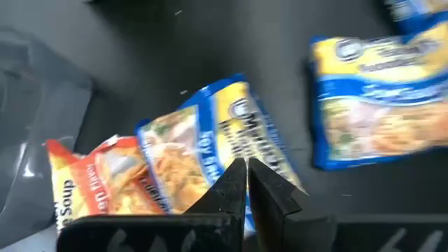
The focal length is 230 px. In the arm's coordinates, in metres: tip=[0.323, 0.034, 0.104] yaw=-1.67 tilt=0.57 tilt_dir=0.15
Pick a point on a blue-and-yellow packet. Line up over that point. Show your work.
Blue-and-yellow packet: pixel (209, 154)
Spot straight below the gripper: (255, 171)
Offset right in the picture ≈ -0.037 m
Offset up in the picture ≈ 0.014 m
Picture right, in the arm's axes = (cos(yaw), sin(yaw)) = (cos(-1.67), sin(-1.67)) = (-0.099, -0.995)
Picture up, in the arm's axes = (-sin(yaw), cos(yaw)) = (0.995, -0.099)
Move = offset right · picture right + offset up · picture up = -0.037 · (-0.099, -0.995) + 0.014 · (0.995, -0.099) = (0.018, 0.035) m
Goal = tip + move = (0.323, 0.034) + (0.018, 0.035) = (0.341, 0.069) m
Length of the move = √(0.018² + 0.035²) = 0.039 m
Already lined up (within 0.02 m)? 0.039 ≥ 0.02, so no
